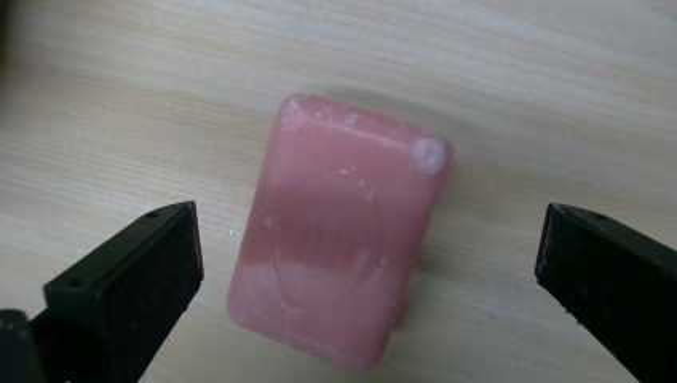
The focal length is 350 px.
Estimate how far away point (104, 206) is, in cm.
14.5
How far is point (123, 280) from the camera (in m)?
0.060
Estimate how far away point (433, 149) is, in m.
0.093
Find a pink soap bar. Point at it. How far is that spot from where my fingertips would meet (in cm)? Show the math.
Where the fingertips would meet: pixel (365, 211), depth ≈ 11.2 cm
Pink soap bar: pixel (356, 165), depth ≈ 9.6 cm
Forward = object depth - fingertip depth = 9.6 - 11.2 = -1.6 cm
Right of the fingertips ≈ -0.4 cm
Down from the fingertips ≈ -1.4 cm
Distance = √(forward² + right² + down²) = √((-1.6)² + (-0.4)² + (-1.4)²) = 2.2 cm
